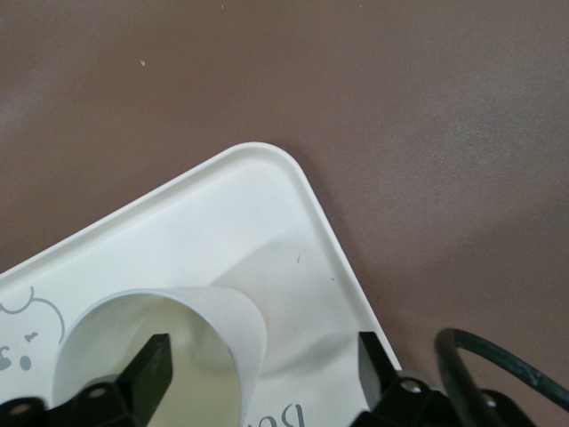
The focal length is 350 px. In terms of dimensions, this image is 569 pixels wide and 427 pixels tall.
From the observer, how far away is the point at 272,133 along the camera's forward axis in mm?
213

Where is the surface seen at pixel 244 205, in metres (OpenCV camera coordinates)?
(-0.025, -0.005, 0.208)

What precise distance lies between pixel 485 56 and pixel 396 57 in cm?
5.0

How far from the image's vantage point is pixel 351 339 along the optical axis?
19.3 cm

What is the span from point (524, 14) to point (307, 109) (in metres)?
0.133

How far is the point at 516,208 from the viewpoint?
187 mm

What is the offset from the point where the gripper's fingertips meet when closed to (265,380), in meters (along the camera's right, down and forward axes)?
(-0.002, 0.037, 0.036)

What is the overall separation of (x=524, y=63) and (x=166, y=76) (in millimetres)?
216

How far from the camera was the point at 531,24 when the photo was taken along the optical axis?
0.193m

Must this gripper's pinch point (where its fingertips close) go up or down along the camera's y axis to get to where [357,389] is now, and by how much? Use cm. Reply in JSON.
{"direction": "down", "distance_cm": 3.8}

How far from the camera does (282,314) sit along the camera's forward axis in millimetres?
201

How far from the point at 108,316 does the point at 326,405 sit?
0.414 feet

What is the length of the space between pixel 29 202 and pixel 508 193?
1.004 feet

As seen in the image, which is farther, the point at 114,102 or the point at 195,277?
the point at 114,102

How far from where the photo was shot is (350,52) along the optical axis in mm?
208

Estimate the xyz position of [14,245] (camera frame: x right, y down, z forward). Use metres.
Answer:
(-0.189, 0.022, 0.237)

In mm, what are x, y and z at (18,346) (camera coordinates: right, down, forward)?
(-180, 88, 229)

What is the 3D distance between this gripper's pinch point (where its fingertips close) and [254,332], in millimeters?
9

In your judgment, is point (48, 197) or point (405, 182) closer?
point (405, 182)

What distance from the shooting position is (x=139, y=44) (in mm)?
232

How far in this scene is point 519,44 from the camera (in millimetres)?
193

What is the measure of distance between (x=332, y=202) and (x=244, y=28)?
0.126 m

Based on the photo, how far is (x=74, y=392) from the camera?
0.140m

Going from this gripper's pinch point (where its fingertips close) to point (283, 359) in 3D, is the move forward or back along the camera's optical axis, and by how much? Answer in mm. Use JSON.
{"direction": "forward", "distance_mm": 35}

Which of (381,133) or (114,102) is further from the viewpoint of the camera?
(114,102)
